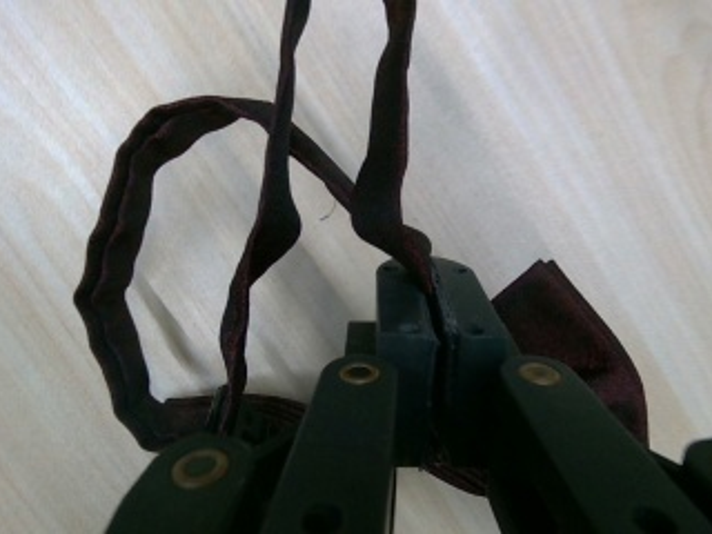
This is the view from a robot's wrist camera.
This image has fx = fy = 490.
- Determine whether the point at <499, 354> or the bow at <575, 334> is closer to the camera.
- The point at <499, 354>.
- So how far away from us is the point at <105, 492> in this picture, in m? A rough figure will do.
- 0.14 metres.
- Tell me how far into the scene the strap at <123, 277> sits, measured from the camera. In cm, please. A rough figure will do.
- 14 centimetres.
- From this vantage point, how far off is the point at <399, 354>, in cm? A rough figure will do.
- 8 centimetres.
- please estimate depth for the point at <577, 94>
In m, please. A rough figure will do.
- 0.15 metres.
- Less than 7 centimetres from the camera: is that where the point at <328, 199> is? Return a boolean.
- False
